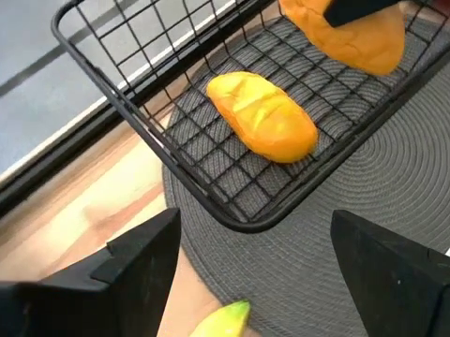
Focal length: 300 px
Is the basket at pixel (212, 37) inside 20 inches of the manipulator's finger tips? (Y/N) Y
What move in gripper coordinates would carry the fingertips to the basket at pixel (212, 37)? Left by 1.4 inches / up by 3.2 inches / forward by 11.1 inches
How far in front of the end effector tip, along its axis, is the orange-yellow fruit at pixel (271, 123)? 6.1 inches
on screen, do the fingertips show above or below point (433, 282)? Above
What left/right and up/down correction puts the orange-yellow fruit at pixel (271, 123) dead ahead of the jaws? Right by 0.8 inches / up by 0.3 inches
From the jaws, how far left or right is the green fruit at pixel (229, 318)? Left by 0.6 inches
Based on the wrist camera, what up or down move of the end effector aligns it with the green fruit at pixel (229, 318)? Down by 4.9 inches
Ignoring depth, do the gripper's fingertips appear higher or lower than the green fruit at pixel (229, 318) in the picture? Higher
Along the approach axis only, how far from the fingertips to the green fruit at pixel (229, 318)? 3.0 inches
